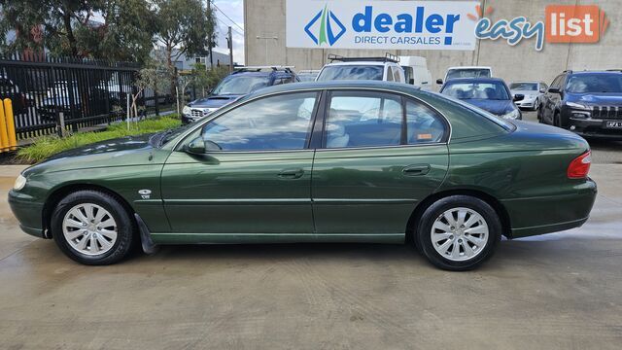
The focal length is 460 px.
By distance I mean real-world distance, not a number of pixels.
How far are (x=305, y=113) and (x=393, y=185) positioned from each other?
3.17 ft

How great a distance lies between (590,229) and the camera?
5.08m

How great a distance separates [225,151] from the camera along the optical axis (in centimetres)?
393

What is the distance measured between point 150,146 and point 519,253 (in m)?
3.60

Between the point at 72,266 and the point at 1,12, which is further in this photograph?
the point at 1,12

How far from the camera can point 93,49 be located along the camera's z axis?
58.4 ft

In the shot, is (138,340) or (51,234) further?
(51,234)

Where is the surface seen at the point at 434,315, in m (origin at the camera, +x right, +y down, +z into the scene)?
(0.87, 0.99, 3.25)

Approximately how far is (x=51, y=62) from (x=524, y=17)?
23.9 m

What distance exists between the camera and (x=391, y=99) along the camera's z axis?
3.95 meters

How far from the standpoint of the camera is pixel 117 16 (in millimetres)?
16797

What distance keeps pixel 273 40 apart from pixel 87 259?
78.4 ft

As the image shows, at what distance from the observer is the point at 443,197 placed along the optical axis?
3846 millimetres

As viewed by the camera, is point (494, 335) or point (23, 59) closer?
point (494, 335)

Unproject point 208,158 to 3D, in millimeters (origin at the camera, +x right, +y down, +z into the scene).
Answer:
(-861, -135, 3877)

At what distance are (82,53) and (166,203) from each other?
16686mm

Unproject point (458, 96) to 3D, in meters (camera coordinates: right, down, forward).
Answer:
(3.40, -1.81, 10.66)

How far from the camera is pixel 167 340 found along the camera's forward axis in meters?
2.98

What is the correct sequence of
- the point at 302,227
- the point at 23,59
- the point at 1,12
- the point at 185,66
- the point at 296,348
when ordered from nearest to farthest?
the point at 296,348
the point at 302,227
the point at 23,59
the point at 1,12
the point at 185,66

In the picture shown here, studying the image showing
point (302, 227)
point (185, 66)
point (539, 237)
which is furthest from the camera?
point (185, 66)

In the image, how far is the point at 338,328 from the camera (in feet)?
10.2

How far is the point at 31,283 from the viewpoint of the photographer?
152 inches

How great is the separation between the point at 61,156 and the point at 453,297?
366 centimetres
